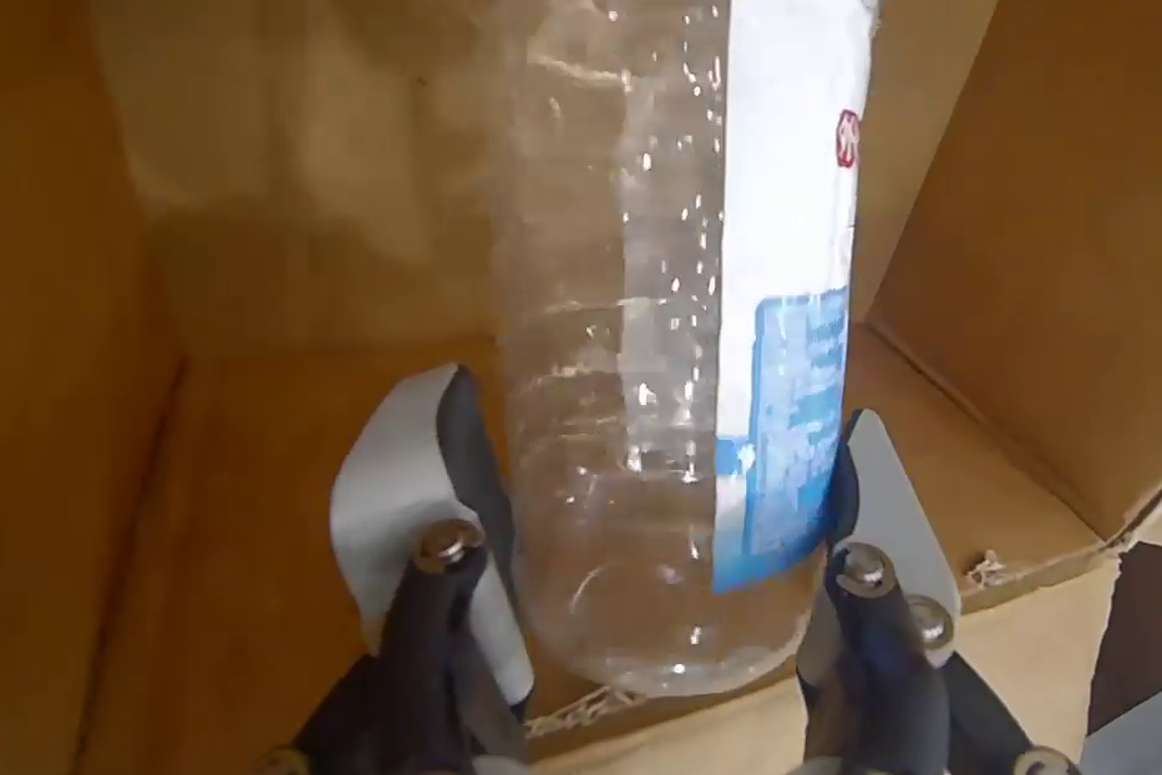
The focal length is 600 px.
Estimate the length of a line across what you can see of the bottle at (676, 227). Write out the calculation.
Physical size ≈ 5.5 cm
Endpoints: (492, 227), (853, 227)
Size in pixels = 853 - 492 = 361 px
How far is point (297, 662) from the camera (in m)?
0.125
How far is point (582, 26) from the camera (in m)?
0.074
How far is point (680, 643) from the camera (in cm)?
10.8
